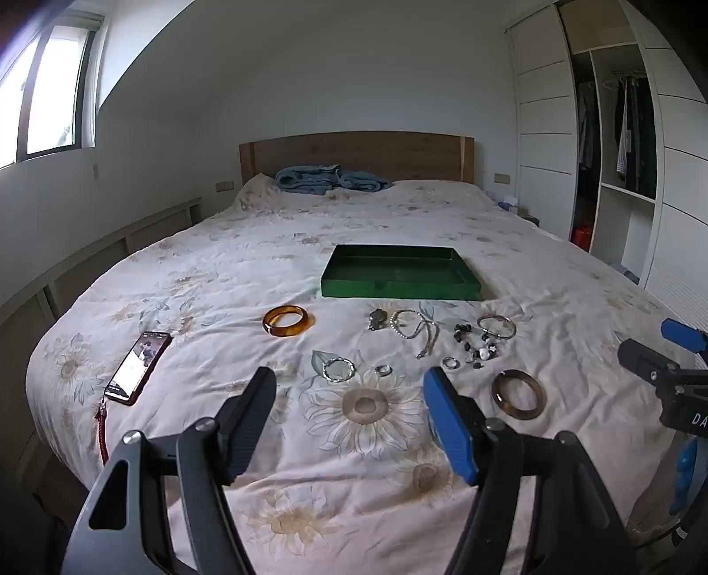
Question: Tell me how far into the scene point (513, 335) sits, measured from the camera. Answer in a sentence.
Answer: In camera coordinates, point (513, 335) has a depth of 0.377 m.

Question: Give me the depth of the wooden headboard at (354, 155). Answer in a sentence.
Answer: The z-distance from the camera to the wooden headboard at (354, 155) is 1.851 m.

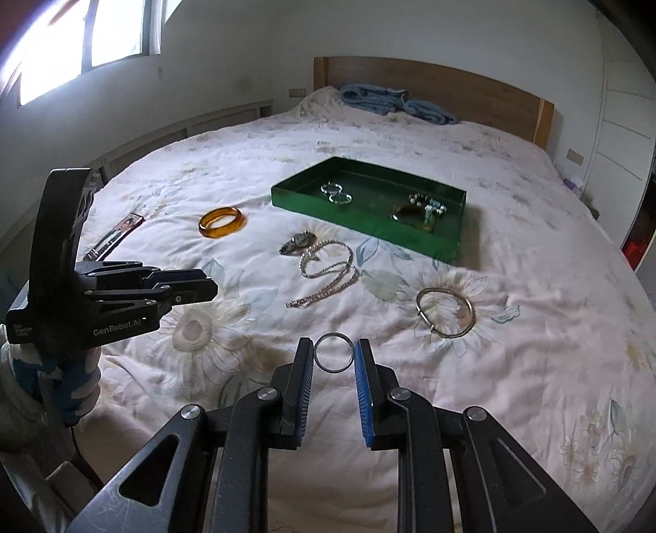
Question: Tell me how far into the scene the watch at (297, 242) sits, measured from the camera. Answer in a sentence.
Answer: In camera coordinates, the watch at (297, 242) has a depth of 0.331 m.

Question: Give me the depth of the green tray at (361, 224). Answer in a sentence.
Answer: The z-distance from the camera to the green tray at (361, 224) is 0.345 m.

